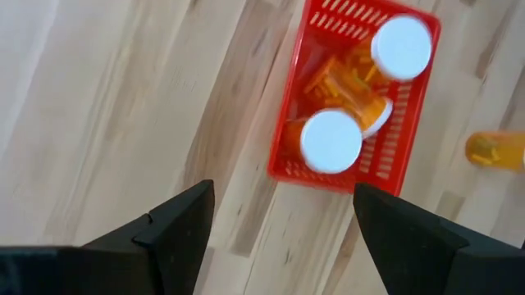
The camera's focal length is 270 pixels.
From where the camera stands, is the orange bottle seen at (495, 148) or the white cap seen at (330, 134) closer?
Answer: the white cap
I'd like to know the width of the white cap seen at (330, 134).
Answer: roughly 1.8 in
